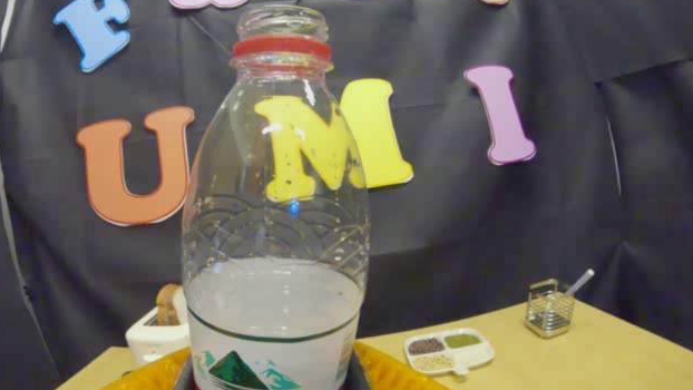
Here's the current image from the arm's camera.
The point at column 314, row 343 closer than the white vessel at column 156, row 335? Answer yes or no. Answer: Yes
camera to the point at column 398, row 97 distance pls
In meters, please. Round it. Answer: About 0.88 m from the camera.
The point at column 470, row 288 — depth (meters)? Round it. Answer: Looks like 0.87 m.
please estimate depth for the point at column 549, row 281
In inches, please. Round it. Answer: That's 26 in.
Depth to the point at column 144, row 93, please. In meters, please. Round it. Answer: It's 0.77 m away.
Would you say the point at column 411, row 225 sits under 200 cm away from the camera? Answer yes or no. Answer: Yes
